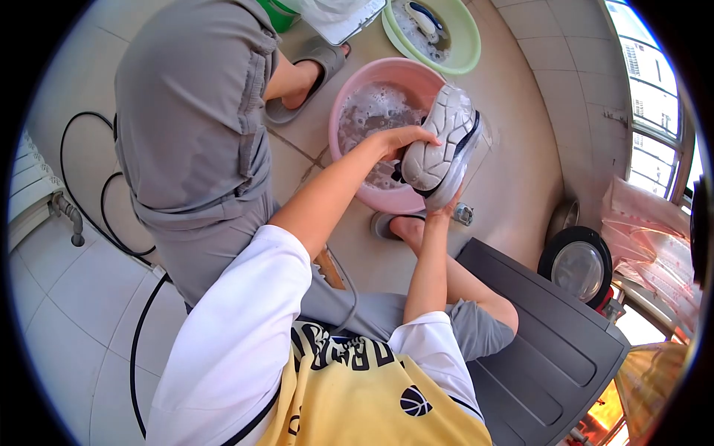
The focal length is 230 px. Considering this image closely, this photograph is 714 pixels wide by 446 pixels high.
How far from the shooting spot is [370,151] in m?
0.325

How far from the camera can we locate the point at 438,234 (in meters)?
0.441

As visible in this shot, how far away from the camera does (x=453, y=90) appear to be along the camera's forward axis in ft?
1.185

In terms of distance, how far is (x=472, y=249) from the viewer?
2.865ft

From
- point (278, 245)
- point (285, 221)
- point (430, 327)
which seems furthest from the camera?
point (430, 327)

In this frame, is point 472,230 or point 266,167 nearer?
point 266,167

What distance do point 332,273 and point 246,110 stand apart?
1.201ft

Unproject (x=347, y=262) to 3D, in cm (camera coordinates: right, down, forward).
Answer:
(-3.7, 9.6, 69.6)

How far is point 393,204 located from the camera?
0.622 m

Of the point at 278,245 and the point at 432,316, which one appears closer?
the point at 278,245

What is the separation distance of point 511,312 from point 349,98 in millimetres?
603

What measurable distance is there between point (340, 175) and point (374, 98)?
1.155ft

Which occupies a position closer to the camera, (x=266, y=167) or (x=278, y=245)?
(x=266, y=167)

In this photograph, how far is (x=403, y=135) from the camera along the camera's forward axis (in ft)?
1.109

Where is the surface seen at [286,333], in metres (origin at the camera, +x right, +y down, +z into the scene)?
(-0.056, 0.078, 0.157)

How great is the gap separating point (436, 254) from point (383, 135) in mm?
233

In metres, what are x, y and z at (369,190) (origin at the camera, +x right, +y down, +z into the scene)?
(0.026, -0.107, 0.598)

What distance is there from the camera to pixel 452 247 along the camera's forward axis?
2.920ft

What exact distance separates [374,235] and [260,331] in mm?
568

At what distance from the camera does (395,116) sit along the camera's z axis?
539mm

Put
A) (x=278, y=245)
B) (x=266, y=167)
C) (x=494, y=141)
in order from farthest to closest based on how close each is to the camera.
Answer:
1. (x=494, y=141)
2. (x=278, y=245)
3. (x=266, y=167)

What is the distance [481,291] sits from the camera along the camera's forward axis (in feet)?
1.431

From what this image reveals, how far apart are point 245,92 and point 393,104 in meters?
0.521
